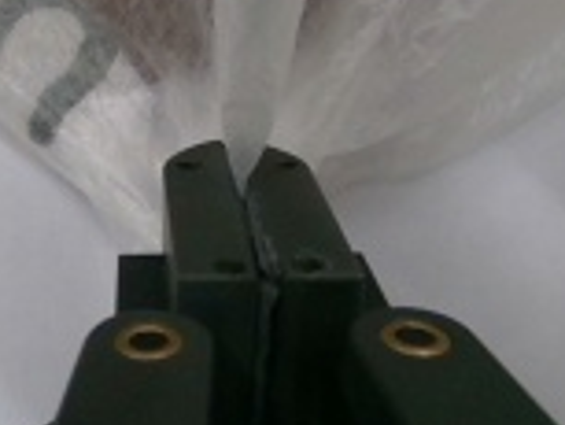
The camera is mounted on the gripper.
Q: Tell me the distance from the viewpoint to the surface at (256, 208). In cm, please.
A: 9.4 centimetres
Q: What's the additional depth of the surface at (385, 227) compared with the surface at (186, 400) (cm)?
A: 10.4 centimetres
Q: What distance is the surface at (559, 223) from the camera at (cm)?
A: 17.3 centimetres
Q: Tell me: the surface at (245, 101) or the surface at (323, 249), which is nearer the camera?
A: the surface at (323, 249)
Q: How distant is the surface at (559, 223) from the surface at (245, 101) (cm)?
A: 7.9 centimetres
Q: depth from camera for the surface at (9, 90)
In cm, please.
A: 15.4 centimetres
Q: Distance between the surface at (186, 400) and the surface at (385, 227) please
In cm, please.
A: 10.8 centimetres
